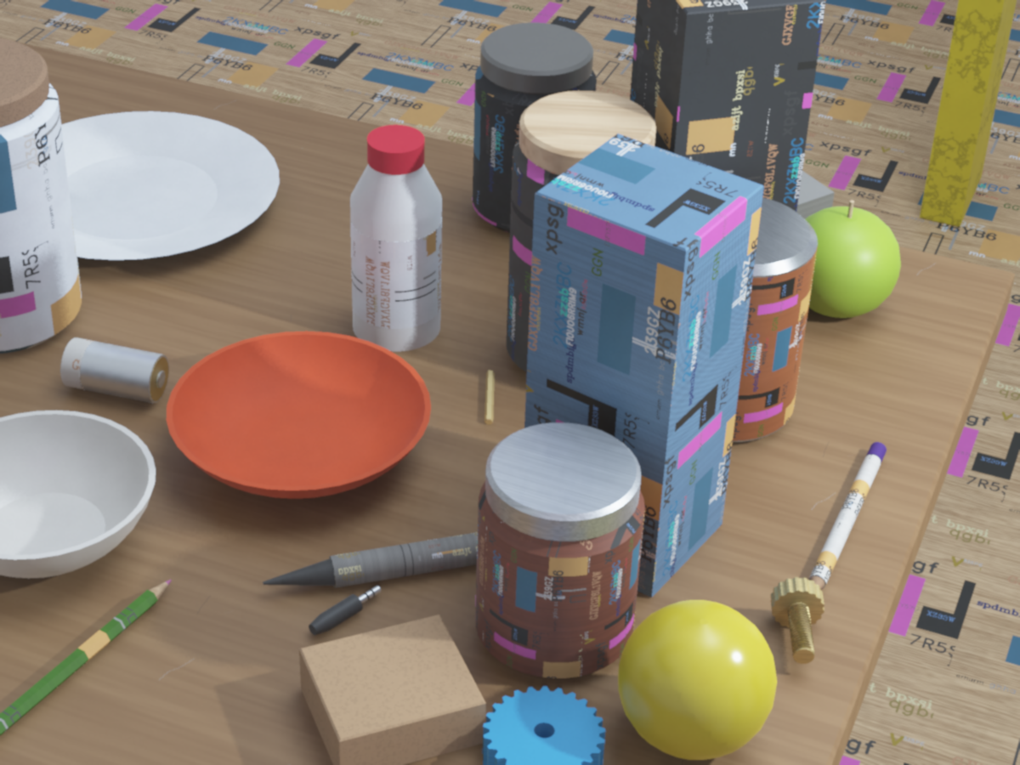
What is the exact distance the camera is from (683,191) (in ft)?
2.761

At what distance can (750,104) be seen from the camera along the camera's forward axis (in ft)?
3.260

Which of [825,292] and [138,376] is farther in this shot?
[825,292]

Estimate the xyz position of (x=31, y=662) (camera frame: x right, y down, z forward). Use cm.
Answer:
(-21.2, 12.4, 87.3)

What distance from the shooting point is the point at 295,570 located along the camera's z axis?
911 millimetres

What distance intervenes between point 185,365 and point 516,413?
18.1cm

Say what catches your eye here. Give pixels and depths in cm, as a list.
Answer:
- marker [385,563]: 91.4 cm

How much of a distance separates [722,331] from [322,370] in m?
0.254

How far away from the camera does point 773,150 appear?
101.4 cm

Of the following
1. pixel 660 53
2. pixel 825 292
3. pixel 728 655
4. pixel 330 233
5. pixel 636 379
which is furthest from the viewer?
pixel 330 233

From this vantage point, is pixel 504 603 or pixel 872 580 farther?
pixel 872 580

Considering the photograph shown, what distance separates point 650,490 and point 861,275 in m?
0.253

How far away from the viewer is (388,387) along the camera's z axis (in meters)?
1.020

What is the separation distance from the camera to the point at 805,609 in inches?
35.14

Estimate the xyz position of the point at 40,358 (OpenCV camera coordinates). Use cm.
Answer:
(-25.3, -1.3, 105.8)

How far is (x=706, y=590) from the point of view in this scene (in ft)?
3.035

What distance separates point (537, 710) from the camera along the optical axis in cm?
83.6

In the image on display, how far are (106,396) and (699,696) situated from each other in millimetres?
391
